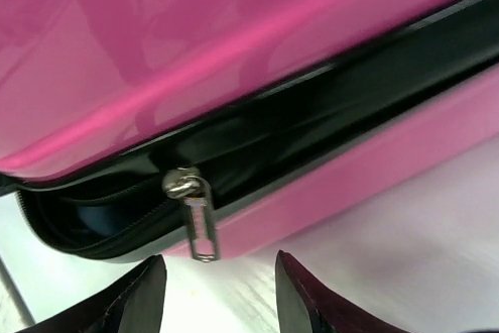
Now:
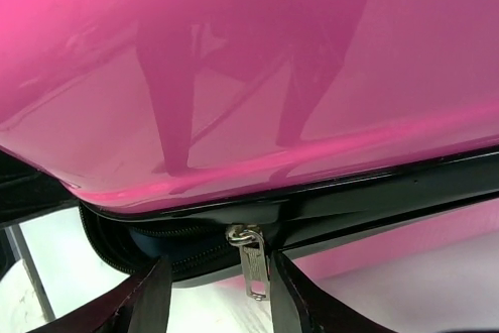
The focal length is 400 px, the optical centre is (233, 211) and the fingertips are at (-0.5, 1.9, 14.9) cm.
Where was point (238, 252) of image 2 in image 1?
[180, 207]
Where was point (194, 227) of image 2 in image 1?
[131, 183]
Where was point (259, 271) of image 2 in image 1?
[206, 228]
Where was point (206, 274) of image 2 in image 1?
[151, 242]
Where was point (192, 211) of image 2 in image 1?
[122, 159]
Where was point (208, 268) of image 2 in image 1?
[152, 235]
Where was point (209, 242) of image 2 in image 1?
[149, 200]
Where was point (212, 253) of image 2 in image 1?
[154, 214]
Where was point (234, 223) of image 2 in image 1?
[172, 167]
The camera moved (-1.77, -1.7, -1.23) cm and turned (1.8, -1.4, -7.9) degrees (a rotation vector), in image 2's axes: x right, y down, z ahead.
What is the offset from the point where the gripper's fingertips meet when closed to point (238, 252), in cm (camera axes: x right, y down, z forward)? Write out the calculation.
In image 1: (180, 207)
Lens distortion: small
Corrected for the turn = (180, 207) rotated by (-1.8, 1.4, 7.9) degrees = (190, 213)
Shift in x = 190 − 238 = -48 px
Pixels from centre = 190 − 233 = -43 px
Depth = (focal length × move right − pixels from centre × move ahead) ÷ shift = (400 × (-1.77) − (-43) × (-1.23)) ÷ (-48) = (-708 − 52.89) ÷ (-48) = -760.89 ÷ (-48) = 15.9 cm
Right of the camera = (x − centre x) × depth ÷ focal length = (238 − 233) × 15.9 ÷ 400 = 0.2 cm
Down from the camera = (y − centre y) × depth ÷ focal length = (252 − 211) × 15.9 ÷ 400 = 1.6 cm
From the fingertips = (right, down, depth) − fingertips = (0.2, 1.6, 15.9) − (-0.5, 1.9, 14.9) = (0.7, -0.3, 1.0) cm
Is that point where the fingertips would close? maybe
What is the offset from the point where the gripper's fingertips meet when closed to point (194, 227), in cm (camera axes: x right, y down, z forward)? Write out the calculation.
In image 1: (131, 183)
Lens distortion: small
Corrected for the turn = (131, 183) rotated by (-1.8, 1.4, 7.9) degrees = (145, 183)
Shift in x = 145 − 194 = -49 px
Pixels from centre = 145 − 233 = -88 px
Depth = (focal length × move right − pixels from centre × move ahead) ÷ shift = (400 × (-1.77) − (-88) × (-1.23)) ÷ (-49) = (-708 − 108.24) ÷ (-49) = -816.24 ÷ (-49) = 16.7 cm
Right of the camera = (x − centre x) × depth ÷ focal length = (194 − 233) × 16.7 ÷ 400 = -1.6 cm
Down from the camera = (y − centre y) × depth ÷ focal length = (227 − 211) × 16.7 ÷ 400 = 0.7 cm
From the fingertips = (right, down, depth) − fingertips = (-1.6, 0.7, 16.7) − (-0.5, 1.9, 14.9) = (-1.1, -1.2, 1.8) cm
Is that point where the fingertips would close? no
